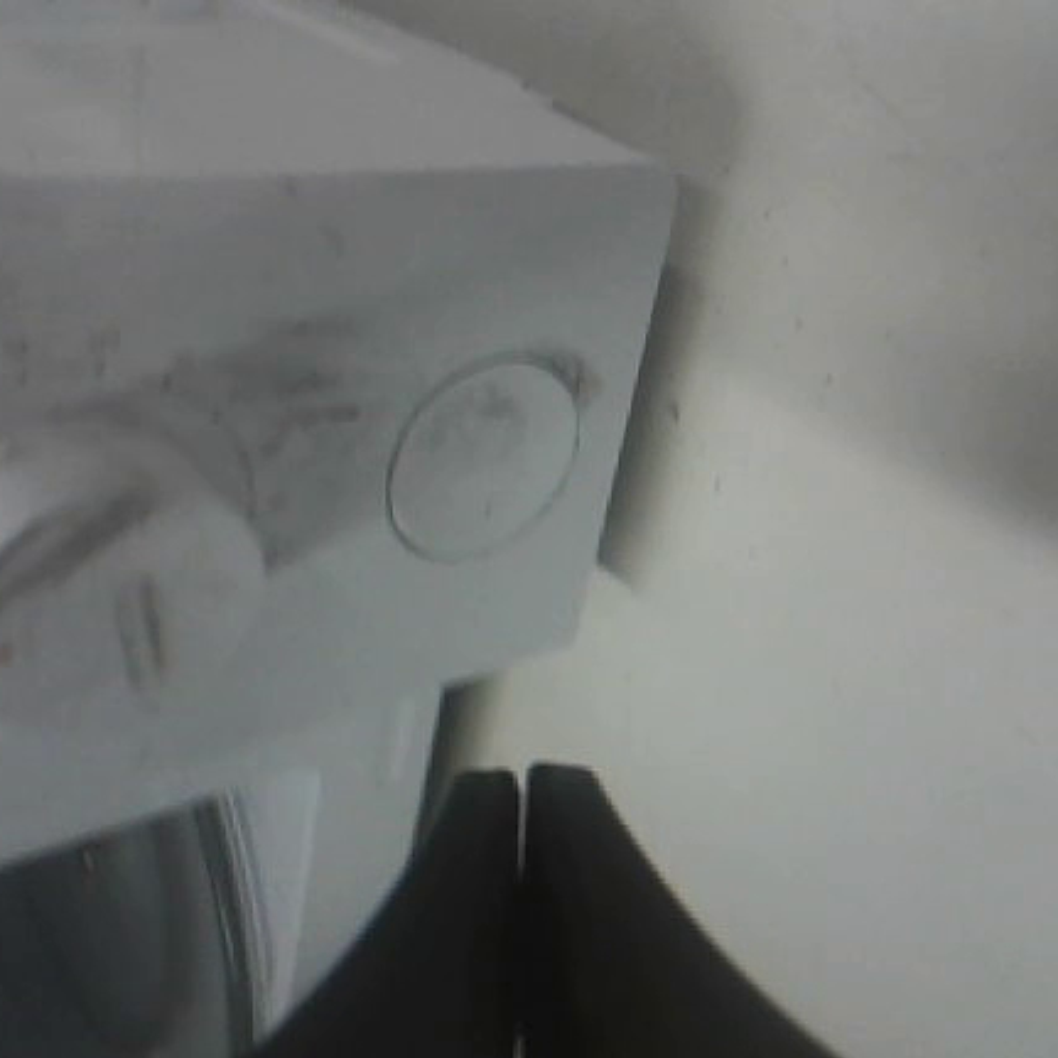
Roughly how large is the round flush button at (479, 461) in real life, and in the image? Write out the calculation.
True size ≈ 3.4 cm
Edges: (403, 538), (561, 380)
Size in the image = √((561 - 403)² + (538 - 380)²) = 223 px
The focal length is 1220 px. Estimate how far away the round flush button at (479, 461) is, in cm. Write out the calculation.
Depth = focal length · true size / size in the image = 1220 · 3.4 / 223 = 18.6 cm
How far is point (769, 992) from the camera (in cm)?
22.4
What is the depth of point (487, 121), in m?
0.18
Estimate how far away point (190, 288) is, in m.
0.14
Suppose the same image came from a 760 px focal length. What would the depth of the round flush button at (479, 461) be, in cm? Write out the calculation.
Depth = focal length · true size / size in the image = 760 · 3.4 / 223 = 11.6 cm
